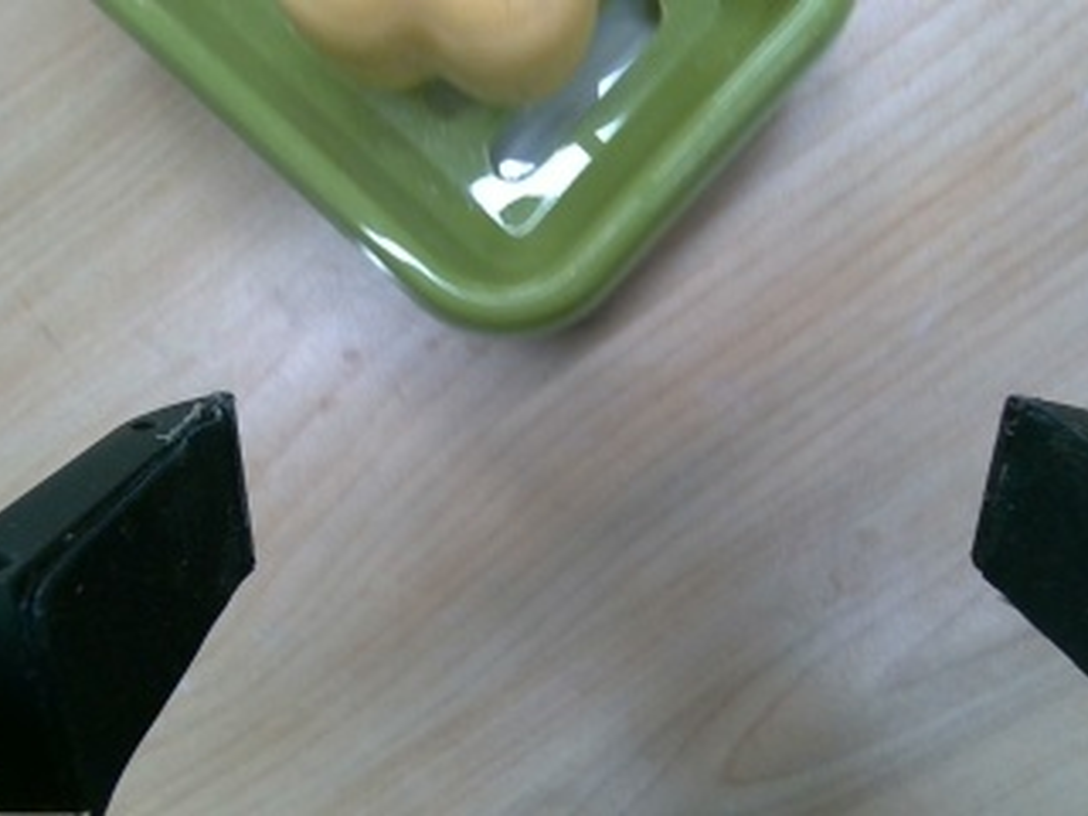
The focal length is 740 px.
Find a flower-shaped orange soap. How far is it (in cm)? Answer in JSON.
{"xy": [501, 45], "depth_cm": 11.2}
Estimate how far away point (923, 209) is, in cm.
14.2
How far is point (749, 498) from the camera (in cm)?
15.2
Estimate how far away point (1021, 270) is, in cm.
14.2
